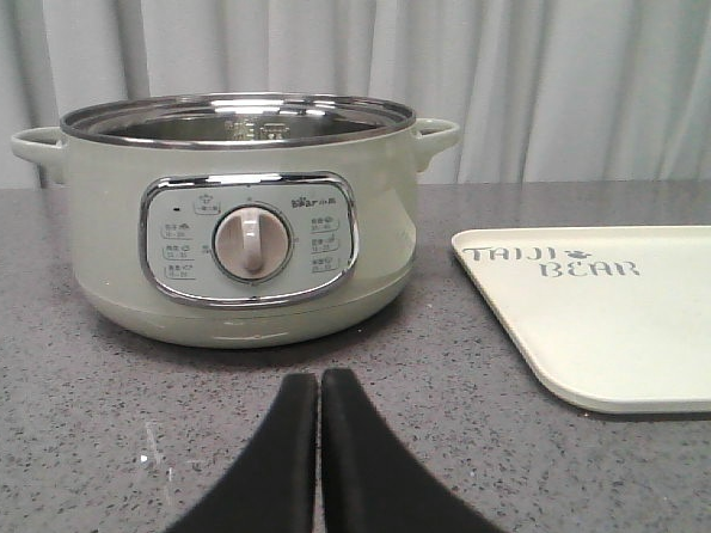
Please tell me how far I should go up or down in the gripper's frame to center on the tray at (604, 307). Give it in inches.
4 down

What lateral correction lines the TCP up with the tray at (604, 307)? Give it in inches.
8 right

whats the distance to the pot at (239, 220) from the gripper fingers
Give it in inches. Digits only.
8

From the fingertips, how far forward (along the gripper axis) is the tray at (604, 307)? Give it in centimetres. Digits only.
28

